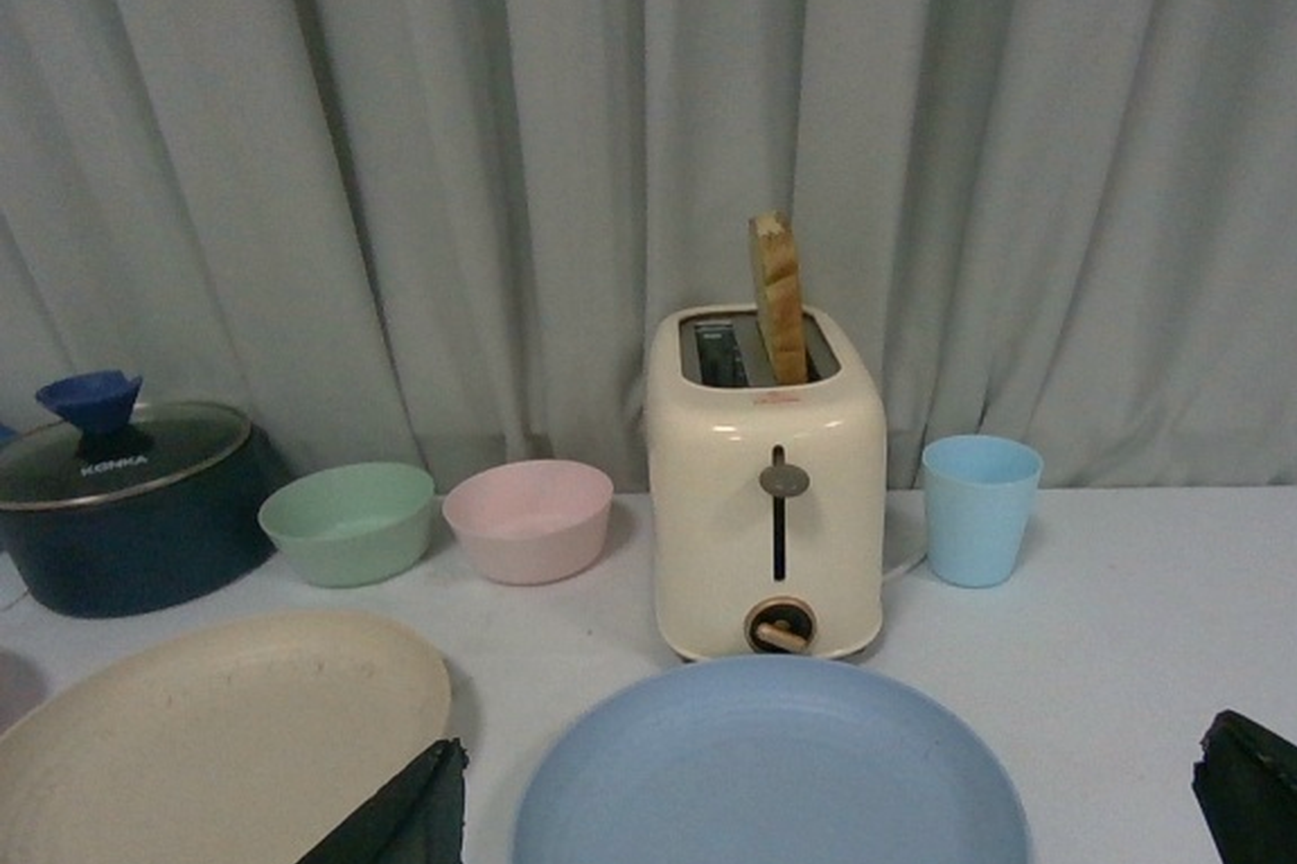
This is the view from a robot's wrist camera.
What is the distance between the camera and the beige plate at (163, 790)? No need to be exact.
approx. 45 cm

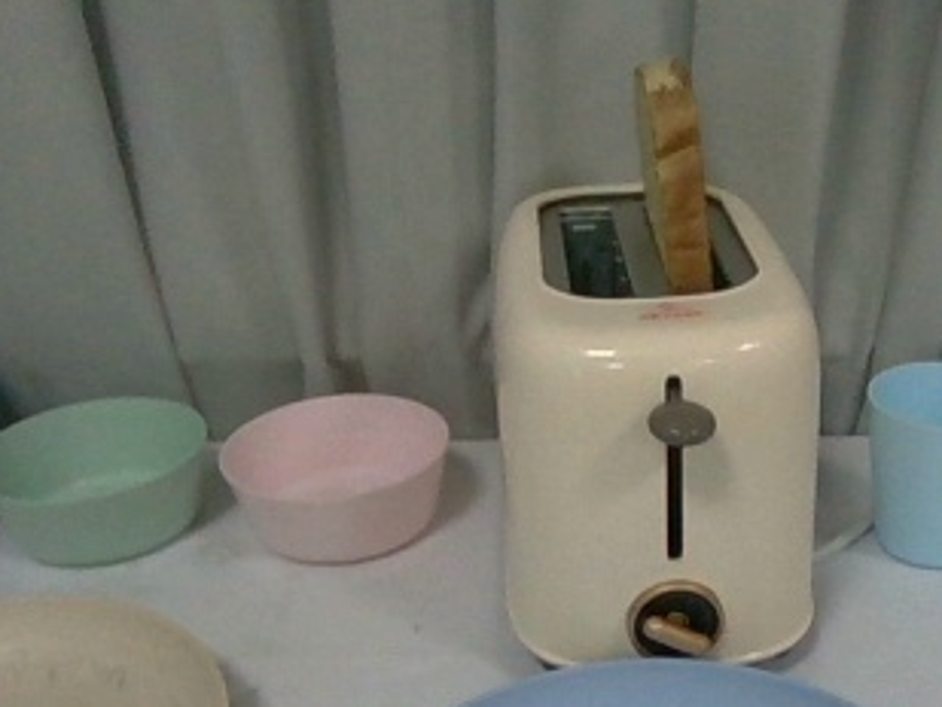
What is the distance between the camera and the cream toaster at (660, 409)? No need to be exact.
approx. 44 cm

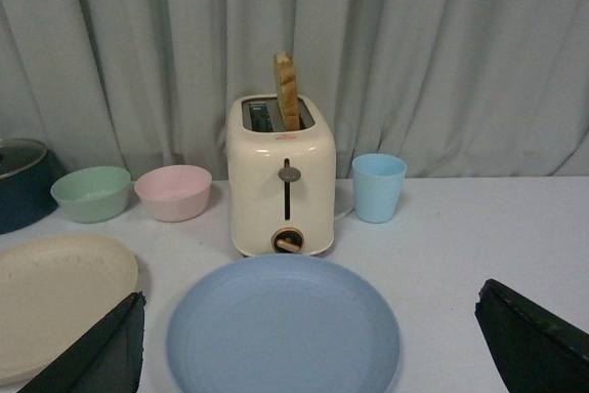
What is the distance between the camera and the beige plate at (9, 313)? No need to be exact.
approx. 45 cm

